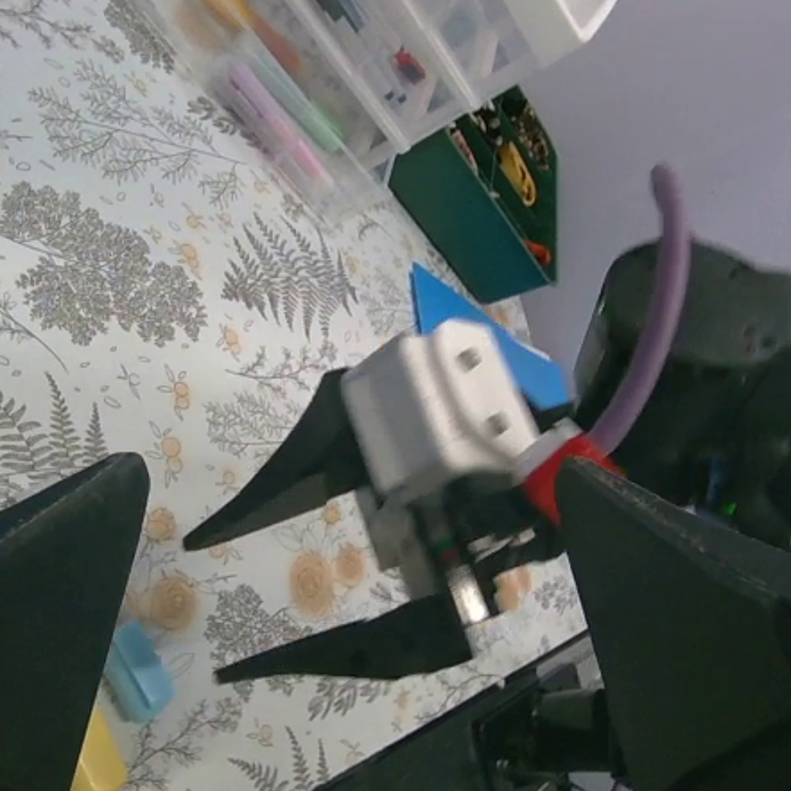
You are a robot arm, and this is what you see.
Prompt: From the camera's perspective, should a hand pushing the pink highlighter @ x=244, y=83 sideways toward the gripper start on its left or right side?
Response: left

Prompt: Bucketing x into two bins where bin 0 is the left half, which does the pink highlighter @ x=244, y=83 fall in, column 1 or column 0?
Response: column 0

Prompt: To close the sideways distance to the yellow highlighter @ x=101, y=775, should the arm shift right or left as seen by the wrist camera?
Response: left

Prompt: Would pulling the blue-capped highlighter @ x=137, y=675 to the left bring it closer to the centre of the photo?
Response: no

Prompt: Ignoring the half of the frame that the blue-capped highlighter @ x=137, y=675 is missing from, which half remains to look at, right or left?
Response: left

